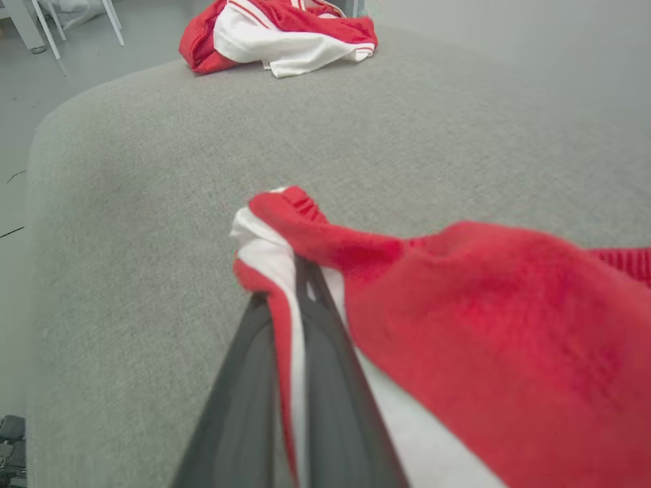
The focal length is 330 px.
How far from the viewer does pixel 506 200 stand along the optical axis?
19.1 centimetres

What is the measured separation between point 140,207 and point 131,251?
3.6cm

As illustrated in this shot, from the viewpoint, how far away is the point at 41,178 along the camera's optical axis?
9.00 inches

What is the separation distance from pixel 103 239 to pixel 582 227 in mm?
267

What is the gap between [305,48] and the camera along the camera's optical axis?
0.313 metres

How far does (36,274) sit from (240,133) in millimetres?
160

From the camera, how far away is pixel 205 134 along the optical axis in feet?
0.813

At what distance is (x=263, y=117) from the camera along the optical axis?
25.9 centimetres

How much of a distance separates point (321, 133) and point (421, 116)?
7.9cm

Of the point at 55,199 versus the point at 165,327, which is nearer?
the point at 165,327

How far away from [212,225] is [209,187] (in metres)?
0.035

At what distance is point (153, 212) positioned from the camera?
197 millimetres

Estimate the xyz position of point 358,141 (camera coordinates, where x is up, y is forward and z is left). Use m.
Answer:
(0.071, 0.232, -0.022)

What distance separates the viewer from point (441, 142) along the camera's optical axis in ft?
0.755

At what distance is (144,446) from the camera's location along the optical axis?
0.383ft

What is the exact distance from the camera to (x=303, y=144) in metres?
0.232

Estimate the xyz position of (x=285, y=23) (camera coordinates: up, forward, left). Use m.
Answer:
(0.234, 0.342, 0.042)

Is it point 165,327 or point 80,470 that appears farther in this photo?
point 165,327

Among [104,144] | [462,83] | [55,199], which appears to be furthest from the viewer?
[462,83]

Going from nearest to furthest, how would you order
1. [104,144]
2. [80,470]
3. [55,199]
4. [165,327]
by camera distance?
[80,470] → [165,327] → [55,199] → [104,144]

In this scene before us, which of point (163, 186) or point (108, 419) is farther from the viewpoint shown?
point (163, 186)

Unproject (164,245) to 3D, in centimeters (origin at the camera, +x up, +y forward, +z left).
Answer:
(-0.1, 18.0, 9.2)

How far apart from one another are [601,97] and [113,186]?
27.02 inches
